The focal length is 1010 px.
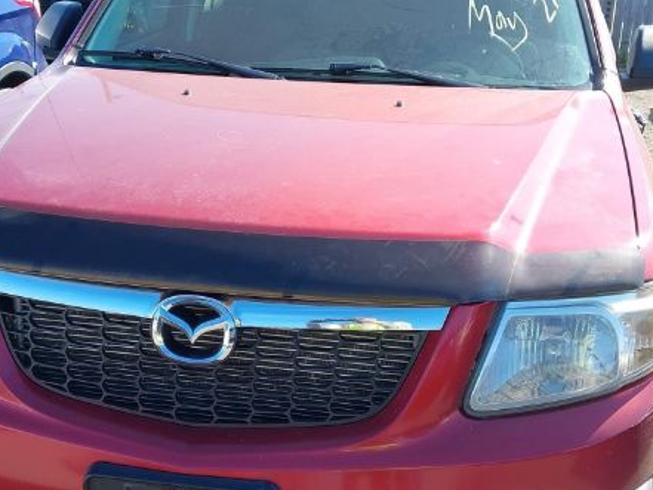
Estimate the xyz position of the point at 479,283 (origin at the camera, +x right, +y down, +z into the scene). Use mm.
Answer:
(282, 72, 1881)

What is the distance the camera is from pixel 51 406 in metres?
2.00

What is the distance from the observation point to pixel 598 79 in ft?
9.85

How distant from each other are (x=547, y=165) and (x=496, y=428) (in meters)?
0.71

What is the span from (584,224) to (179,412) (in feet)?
2.96

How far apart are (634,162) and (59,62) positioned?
1812 millimetres

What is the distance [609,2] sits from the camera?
1443cm

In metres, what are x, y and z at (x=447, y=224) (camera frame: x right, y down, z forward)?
(0.24, -0.04, 1.99)

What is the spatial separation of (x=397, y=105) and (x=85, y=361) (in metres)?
1.15

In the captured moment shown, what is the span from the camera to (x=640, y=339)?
1.99m

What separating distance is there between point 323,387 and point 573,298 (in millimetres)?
506

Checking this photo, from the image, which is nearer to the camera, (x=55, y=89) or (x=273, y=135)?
(x=273, y=135)

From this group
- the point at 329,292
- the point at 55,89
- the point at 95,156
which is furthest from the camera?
the point at 55,89

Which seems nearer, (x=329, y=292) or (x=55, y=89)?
(x=329, y=292)

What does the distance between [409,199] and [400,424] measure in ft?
1.56

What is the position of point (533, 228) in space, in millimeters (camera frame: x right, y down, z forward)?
(413, -32, 2038)

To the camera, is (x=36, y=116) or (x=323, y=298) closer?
(x=323, y=298)

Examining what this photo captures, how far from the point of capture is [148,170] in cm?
221

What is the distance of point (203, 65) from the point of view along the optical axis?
3.07 metres

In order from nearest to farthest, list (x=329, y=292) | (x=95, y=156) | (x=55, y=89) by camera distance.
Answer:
(x=329, y=292)
(x=95, y=156)
(x=55, y=89)

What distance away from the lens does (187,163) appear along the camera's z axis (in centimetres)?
225

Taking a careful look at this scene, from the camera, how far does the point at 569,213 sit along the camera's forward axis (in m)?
2.12

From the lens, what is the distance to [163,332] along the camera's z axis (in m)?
1.93
